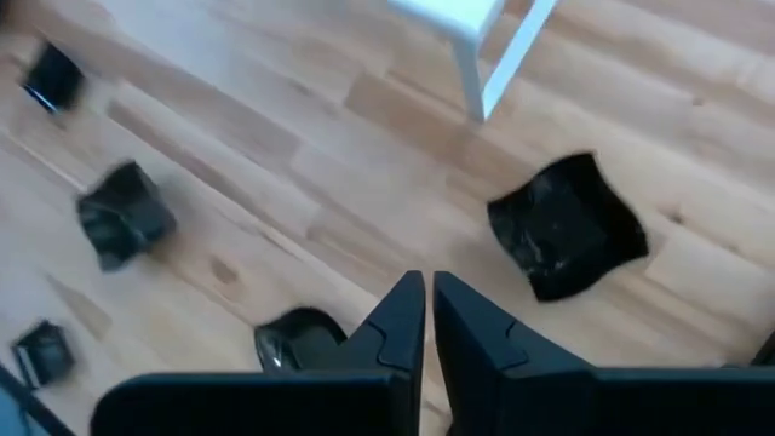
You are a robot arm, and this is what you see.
Query: From where this photo was taken, how far away is the wavy square plate near x=566, y=227? Answer in a sentence.
Result: It's about 27.9 cm away.
Query: Tell me if the wavy square plate near x=566, y=227 is further right than the fingers. Write 1 for yes and 0 for no.
Result: 1
